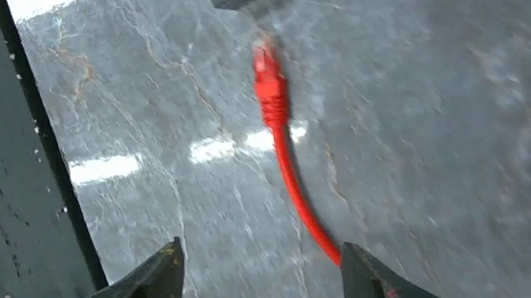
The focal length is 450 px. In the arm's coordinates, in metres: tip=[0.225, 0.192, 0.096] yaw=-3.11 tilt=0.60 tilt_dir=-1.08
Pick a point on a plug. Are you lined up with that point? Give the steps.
Plug: at (268, 85)
Where the gripper would land if it went straight down: (314, 179)
Error right in the picture ≈ -0.021 m
Error up in the picture ≈ 0.049 m
Picture right, in the arm's axes = (cos(yaw), sin(yaw)) = (cos(-3.11), sin(-3.11)) = (-1.000, -0.032)
Picture up, in the arm's axes = (-sin(yaw), cos(yaw)) = (0.032, -1.000)
Move = error right × picture right + error up × picture up = -0.021 × (-1.000, -0.032) + 0.049 × (0.032, -1.000) = (0.023, -0.048) m
Target = tip + move = (0.225, 0.192) + (0.023, -0.048) = (0.248, 0.144) m
Distance to move = √(0.023² + (-0.048)²) = 0.053 m
Lined up (within 0.02 m)? 0.053 ≥ 0.02, so no
